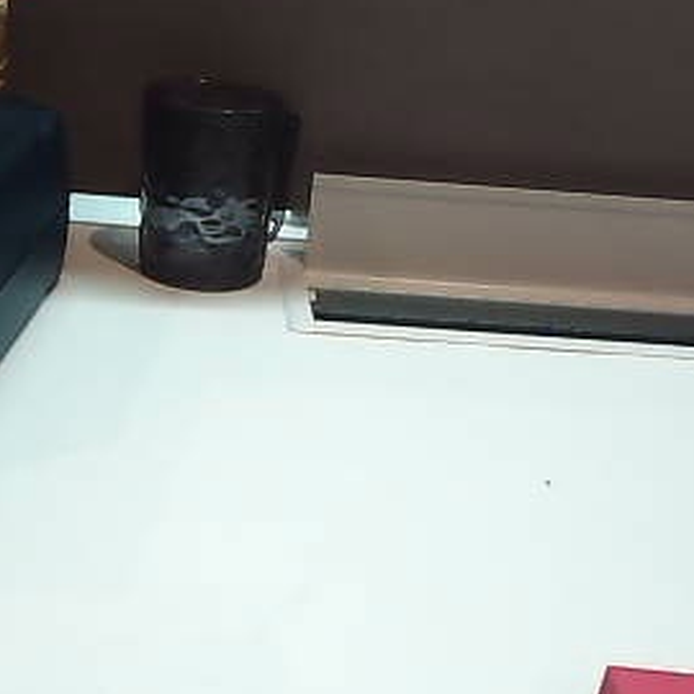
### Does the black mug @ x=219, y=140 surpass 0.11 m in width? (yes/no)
No.

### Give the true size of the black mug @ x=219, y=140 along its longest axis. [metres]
That's around 0.111 m.

